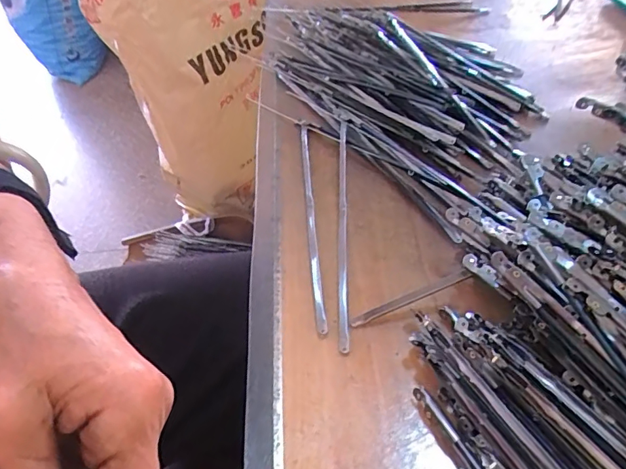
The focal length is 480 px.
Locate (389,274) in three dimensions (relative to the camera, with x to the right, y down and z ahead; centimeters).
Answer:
(4.3, 2.2, 26.6)

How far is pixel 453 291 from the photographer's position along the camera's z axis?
0.256m

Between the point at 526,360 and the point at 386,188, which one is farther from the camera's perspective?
the point at 386,188

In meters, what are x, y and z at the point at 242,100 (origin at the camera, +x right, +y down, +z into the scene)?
(-0.141, -0.269, 0.958)

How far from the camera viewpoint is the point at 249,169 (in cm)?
103.5

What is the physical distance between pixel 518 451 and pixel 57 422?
174mm

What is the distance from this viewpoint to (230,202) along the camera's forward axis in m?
1.043

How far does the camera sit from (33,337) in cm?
17.1

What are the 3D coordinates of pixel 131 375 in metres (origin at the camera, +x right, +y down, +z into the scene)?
(-0.066, 0.051, 0.173)

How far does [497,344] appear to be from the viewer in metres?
0.204

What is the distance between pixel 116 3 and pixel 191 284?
0.647m

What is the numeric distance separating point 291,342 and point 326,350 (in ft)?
0.063

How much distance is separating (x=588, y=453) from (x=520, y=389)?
0.031 meters

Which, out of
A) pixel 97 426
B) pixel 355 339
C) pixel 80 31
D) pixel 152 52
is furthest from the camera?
pixel 80 31

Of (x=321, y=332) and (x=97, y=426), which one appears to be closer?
(x=97, y=426)

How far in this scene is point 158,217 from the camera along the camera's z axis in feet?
3.984

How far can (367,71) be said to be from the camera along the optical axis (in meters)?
0.407

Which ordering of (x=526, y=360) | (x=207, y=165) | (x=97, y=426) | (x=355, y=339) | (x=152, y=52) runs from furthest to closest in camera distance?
(x=207, y=165), (x=152, y=52), (x=355, y=339), (x=526, y=360), (x=97, y=426)

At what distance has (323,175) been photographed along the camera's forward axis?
0.330 m

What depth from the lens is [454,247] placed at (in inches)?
10.82

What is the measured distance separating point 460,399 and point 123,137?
149.6 centimetres

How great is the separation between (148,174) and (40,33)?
0.862 meters

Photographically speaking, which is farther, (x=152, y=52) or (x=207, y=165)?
(x=207, y=165)
